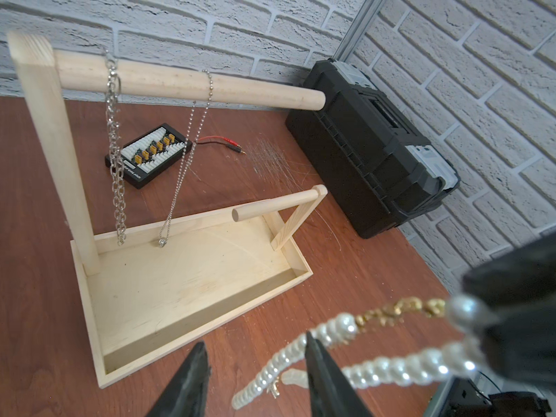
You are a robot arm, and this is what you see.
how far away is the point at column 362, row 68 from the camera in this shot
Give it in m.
0.718 m from the camera.
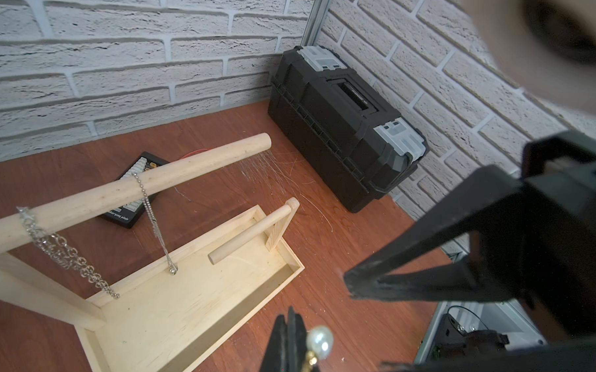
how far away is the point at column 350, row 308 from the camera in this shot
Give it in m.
0.432 m from the camera.
